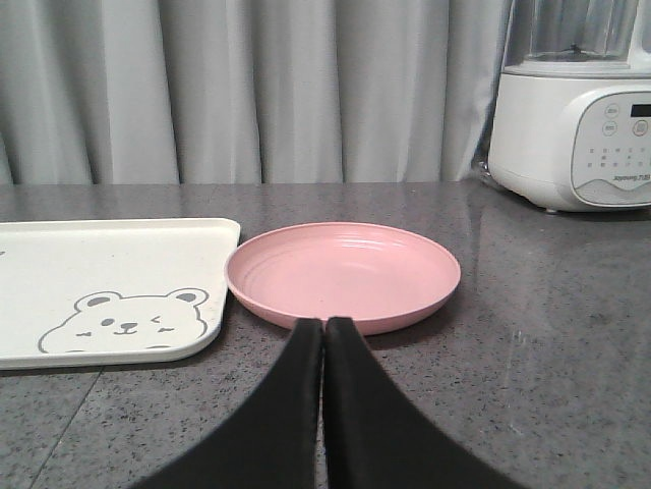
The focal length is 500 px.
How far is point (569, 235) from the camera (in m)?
0.574
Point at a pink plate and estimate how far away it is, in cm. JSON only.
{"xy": [343, 274], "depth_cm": 46.1}
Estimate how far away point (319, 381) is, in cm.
9.3
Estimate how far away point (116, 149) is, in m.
0.769
